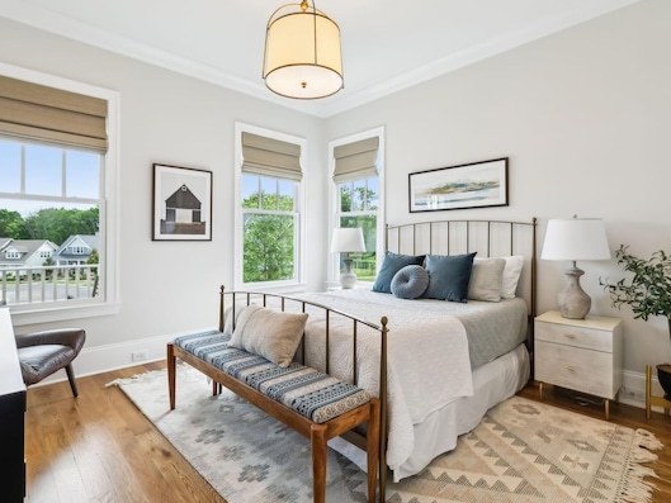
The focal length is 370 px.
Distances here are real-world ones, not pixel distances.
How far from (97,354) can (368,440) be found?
2748 mm

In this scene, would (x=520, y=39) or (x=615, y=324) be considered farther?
(x=520, y=39)

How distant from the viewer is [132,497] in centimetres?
173

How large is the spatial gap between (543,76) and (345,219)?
8.67 ft

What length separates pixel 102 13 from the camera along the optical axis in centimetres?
294

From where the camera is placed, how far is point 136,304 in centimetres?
350

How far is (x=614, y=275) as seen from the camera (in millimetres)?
2860

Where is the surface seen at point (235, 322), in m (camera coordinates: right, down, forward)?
(-0.72, 0.51, 2.65)

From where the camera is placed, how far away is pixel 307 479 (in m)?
1.87

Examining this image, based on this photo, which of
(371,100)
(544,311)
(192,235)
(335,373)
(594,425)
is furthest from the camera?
(371,100)

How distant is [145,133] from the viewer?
3.51m

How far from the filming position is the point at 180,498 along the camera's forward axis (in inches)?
68.4

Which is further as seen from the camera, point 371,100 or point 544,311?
point 371,100

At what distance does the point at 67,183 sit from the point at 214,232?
4.56 ft

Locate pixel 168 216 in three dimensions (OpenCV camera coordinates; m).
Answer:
(-1.68, -0.36, 3.68)

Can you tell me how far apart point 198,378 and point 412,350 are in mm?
2020

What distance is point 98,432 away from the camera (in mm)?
2286

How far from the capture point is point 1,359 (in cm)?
102

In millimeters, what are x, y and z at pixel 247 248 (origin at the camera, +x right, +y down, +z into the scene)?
(-1054, -32, 4442)

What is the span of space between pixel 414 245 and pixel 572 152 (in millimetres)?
1669

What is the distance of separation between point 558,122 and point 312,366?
279 cm

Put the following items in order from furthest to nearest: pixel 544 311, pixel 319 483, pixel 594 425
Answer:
1. pixel 544 311
2. pixel 594 425
3. pixel 319 483

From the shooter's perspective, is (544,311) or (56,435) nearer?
(56,435)
